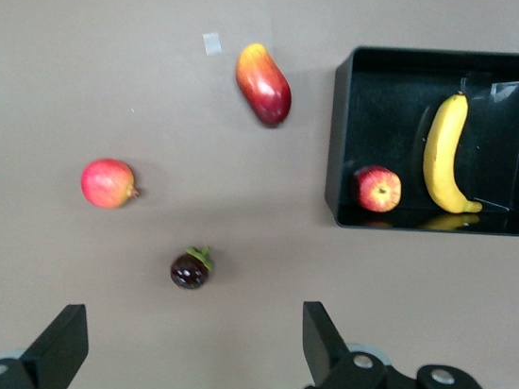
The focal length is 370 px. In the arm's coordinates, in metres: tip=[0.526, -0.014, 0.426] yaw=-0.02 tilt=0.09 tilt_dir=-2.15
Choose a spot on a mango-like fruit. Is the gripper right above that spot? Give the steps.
Mango-like fruit: at (261, 81)
Where the gripper would land: (226, 168)
Error right in the image ~ 0.053 m
Error up in the image ~ 0.131 m
Image right, in the arm's axes = (cos(yaw), sin(yaw)) = (cos(-0.02), sin(-0.02)) = (1.000, -0.020)
Image up, in the arm's axes = (-sin(yaw), cos(yaw)) = (0.020, 1.000)
Move = error right * image right + error up * image up = 0.053 * (1.000, -0.020) + 0.131 * (0.020, 1.000) = (0.056, 0.130) m
New position = tip + move = (0.526, -0.014) + (0.056, 0.130) = (0.582, 0.116) m
Length of the move = sqrt(0.056**2 + 0.130**2) = 0.142 m
Lined up (within 0.02 m)? 0.142 >= 0.02, so no
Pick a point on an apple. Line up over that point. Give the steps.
Apple: at (375, 183)
Where the gripper would land: (226, 168)
Error right in the image ~ 0.215 m
Error up in the image ~ -0.015 m
Image right, in the arm's axes = (cos(yaw), sin(yaw)) = (cos(-0.02), sin(-0.02)) = (1.000, -0.020)
Image up, in the arm's axes = (-sin(yaw), cos(yaw)) = (0.020, 1.000)
Move = error right * image right + error up * image up = 0.215 * (1.000, -0.020) + (-0.015) * (0.020, 1.000) = (0.215, -0.019) m
New position = tip + move = (0.526, -0.014) + (0.215, -0.019) = (0.741, -0.033) m
Length of the move = sqrt(0.215**2 + (-0.019)**2) = 0.216 m
Lined up before moving (within 0.02 m)? 0.216 >= 0.02, so no
